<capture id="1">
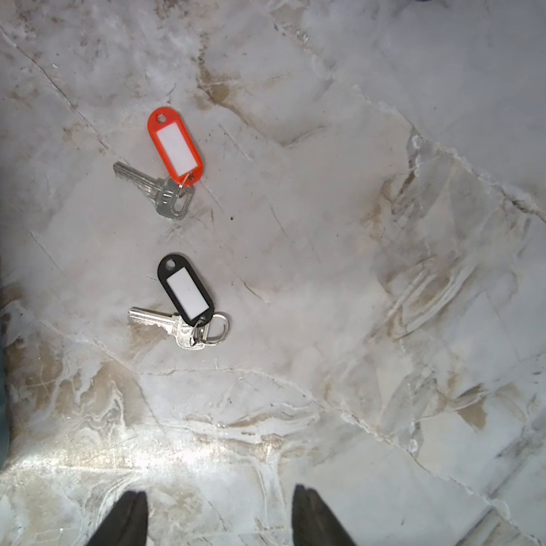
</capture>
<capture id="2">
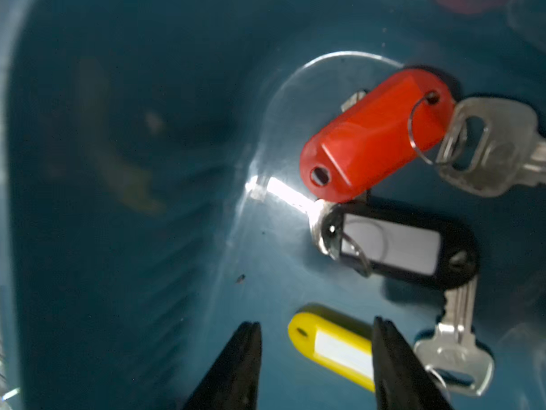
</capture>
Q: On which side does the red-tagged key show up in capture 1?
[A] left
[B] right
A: A
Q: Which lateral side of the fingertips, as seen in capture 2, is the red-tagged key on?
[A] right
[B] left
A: A
